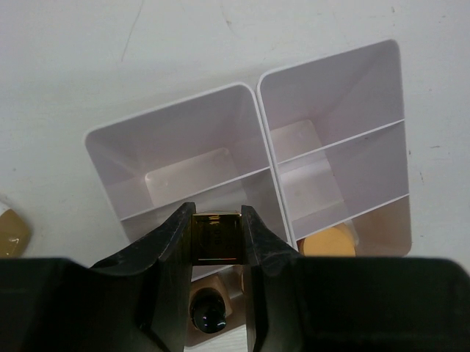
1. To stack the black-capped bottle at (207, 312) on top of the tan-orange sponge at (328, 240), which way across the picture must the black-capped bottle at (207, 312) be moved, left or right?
right
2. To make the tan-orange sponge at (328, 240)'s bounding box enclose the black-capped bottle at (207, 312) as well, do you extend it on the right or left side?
left
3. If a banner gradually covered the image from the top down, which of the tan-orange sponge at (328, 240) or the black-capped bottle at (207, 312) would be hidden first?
the tan-orange sponge
